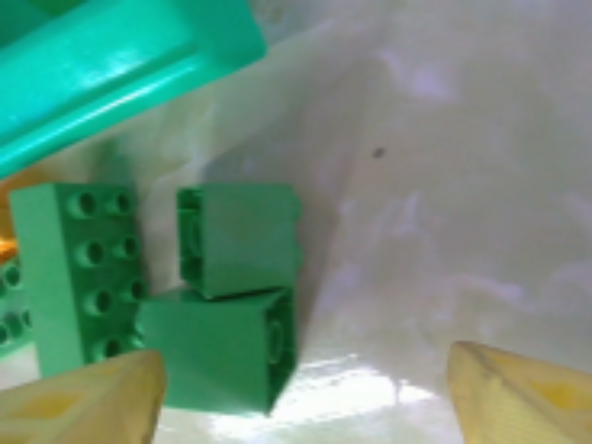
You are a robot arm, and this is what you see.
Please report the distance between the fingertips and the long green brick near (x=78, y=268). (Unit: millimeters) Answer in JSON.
{"estimate_mm": 78}
